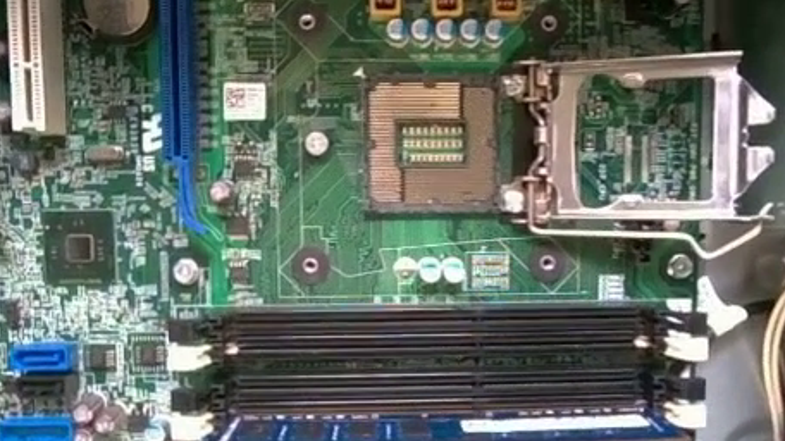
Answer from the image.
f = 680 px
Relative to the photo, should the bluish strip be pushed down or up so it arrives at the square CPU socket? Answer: Up.
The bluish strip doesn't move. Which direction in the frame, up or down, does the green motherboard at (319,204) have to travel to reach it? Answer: Down.
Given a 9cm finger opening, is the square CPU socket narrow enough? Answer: Yes.
